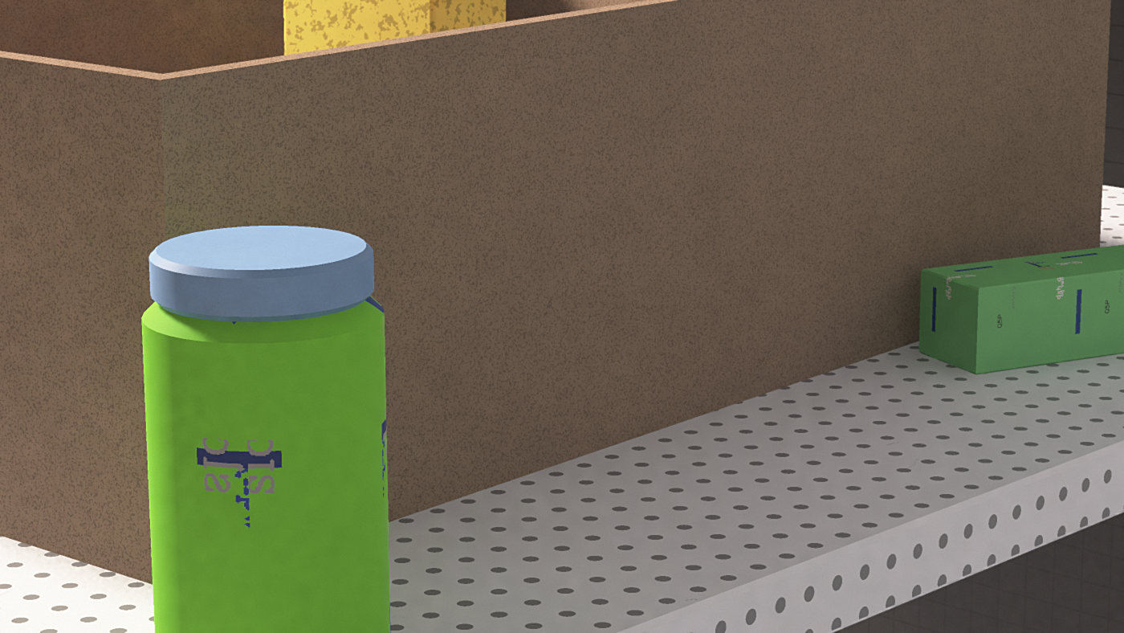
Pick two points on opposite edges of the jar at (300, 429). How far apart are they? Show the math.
Physical size ~ 6.9 cm
Opposite edges: (146, 432), (385, 428)
Apparent size = sqrt((385 - 146)**2 + (432 - 428)**2) = 239 px
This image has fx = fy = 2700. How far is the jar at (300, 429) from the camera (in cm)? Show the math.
Distance = focal length * physical size / apparent size = 2700 * 6.9 / 239 = 77.9 cm
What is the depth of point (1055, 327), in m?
1.167
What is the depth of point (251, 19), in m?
1.403
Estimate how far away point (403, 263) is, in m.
0.945
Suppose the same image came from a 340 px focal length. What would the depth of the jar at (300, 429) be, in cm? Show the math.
Distance = focal length * physical size / apparent size = 340 * 6.9 / 239 = 9.8 cm
